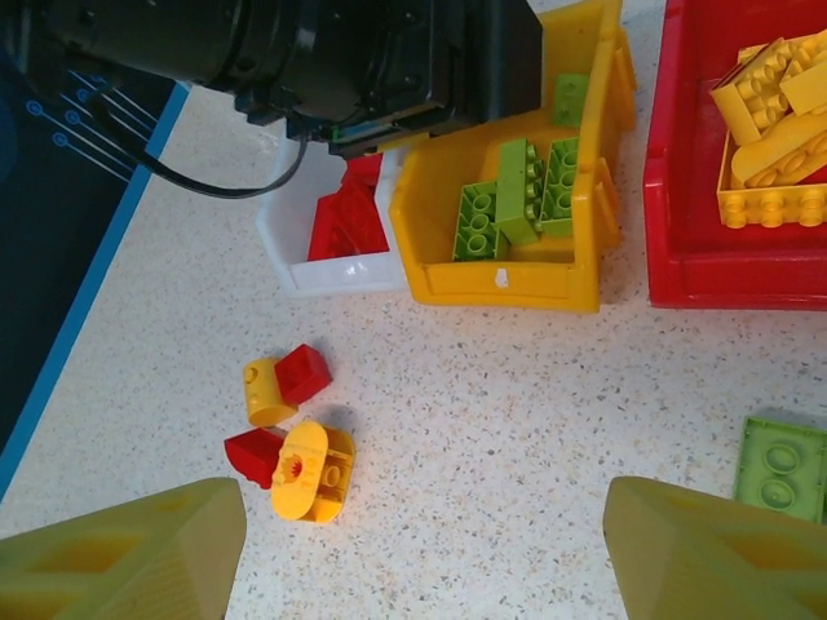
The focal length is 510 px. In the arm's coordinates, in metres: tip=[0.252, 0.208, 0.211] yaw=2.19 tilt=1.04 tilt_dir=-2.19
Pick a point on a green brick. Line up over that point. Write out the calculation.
Green brick: at (779, 461)
Where the gripper would land: (621, 553)
Error right in the picture ≈ 0.076 m
Error up in the picture ≈ 0.034 m
Picture right, in the arm's axes = (cos(yaw), sin(yaw)) = (cos(2.19), sin(2.19)) = (-0.580, 0.814)
Picture up, in the arm's axes = (-sin(yaw), cos(yaw)) = (-0.814, -0.580)
Move = error right * picture right + error up * picture up = 0.076 * (-0.580, 0.814) + 0.034 * (-0.814, -0.580) = (-0.072, 0.042) m
Goal = tip + move = (0.252, 0.208) + (-0.072, 0.042) = (0.180, 0.250) m
Length of the move = sqrt((-0.072)^2 + 0.042^2) = 0.083 m
Lined up before moving (within 0.02 m)? 0.083 >= 0.02, so no
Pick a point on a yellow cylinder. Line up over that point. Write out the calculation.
Yellow cylinder: at (268, 390)
Where the gripper would land: (621, 553)
Error right in the picture ≈ -0.225 m
Error up in the picture ≈ 0.116 m
Picture right, in the arm's axes = (cos(yaw), sin(yaw)) = (cos(2.19), sin(2.19)) = (-0.580, 0.814)
Picture up, in the arm's axes = (-sin(yaw), cos(yaw)) = (-0.814, -0.580)
Move = error right * picture right + error up * picture up = -0.225 * (-0.580, 0.814) + 0.116 * (-0.814, -0.580) = (0.036, -0.250) m
Goal = tip + move = (0.252, 0.208) + (0.036, -0.250) = (0.288, -0.042) m
Length of the move = sqrt(0.036^2 + (-0.250)^2) = 0.253 m
Lined up before moving (within 0.02 m)? 0.253 >= 0.02, so no
